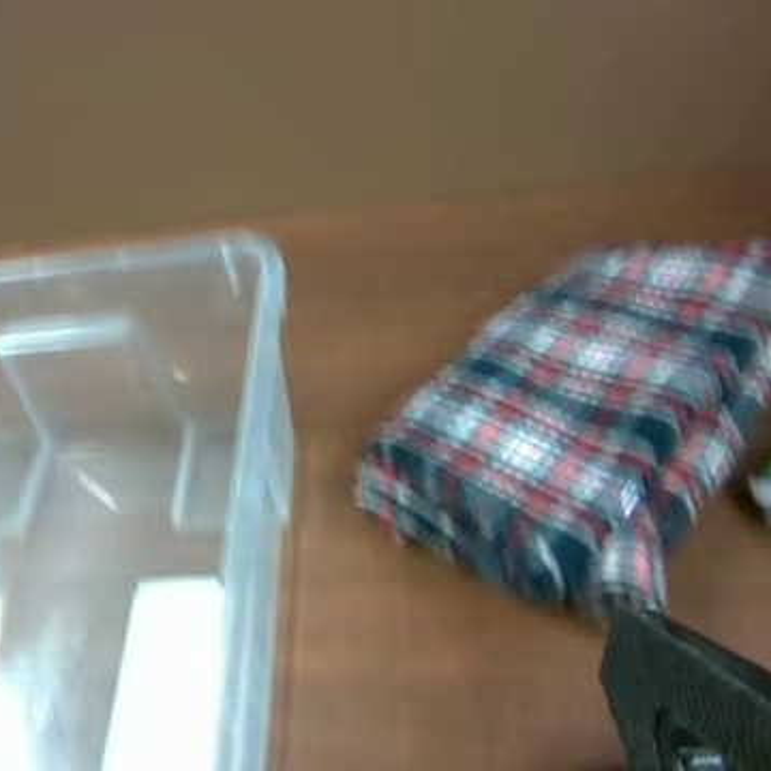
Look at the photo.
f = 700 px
> will need to grip the plaid cloth located at (547, 461), how wide is it
[millimeters] Roughly is fine. Say it as you would aloud.
One hundred thirty-eight millimetres
> What's the depth of the container in this frame? [millimeters] Roughly is fine. Say it as you would aloud.
Four hundred seventy-two millimetres
> depth from camera for the plaid cloth located at (547, 461)
[millimeters] Roughly is fine. Say it as you would aloud.
Three hundred twenty-three millimetres
